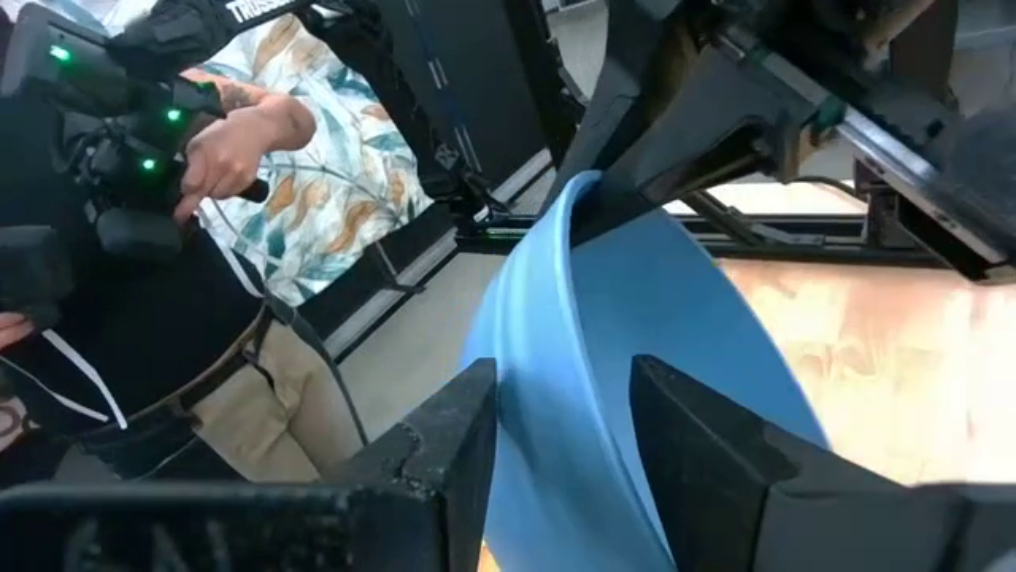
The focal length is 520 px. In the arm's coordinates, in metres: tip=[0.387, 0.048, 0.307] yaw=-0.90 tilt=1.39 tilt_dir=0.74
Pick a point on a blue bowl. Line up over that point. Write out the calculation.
Blue bowl: pixel (608, 301)
Where the gripper would land: (559, 376)
Gap right in the image ≈ 0.014 m
Gap up in the image ≈ 0.071 m
Image right, in the arm's axes = (cos(yaw), sin(yaw)) = (cos(-0.90), sin(-0.90)) = (0.622, -0.783)
Image up, in the arm's axes = (-sin(yaw), cos(yaw)) = (0.783, 0.622)
Move = gap right × image right + gap up × image up = 0.014 × (0.622, -0.783) + 0.071 × (0.783, 0.622) = (0.064, 0.033) m
Target = tip + move = (0.387, 0.048) + (0.064, 0.033) = (0.451, 0.081) m
Distance to move = √(0.064² + 0.033²) = 0.072 m
Lined up before moving (within 0.02 m)? 0.072 ≥ 0.02, so no
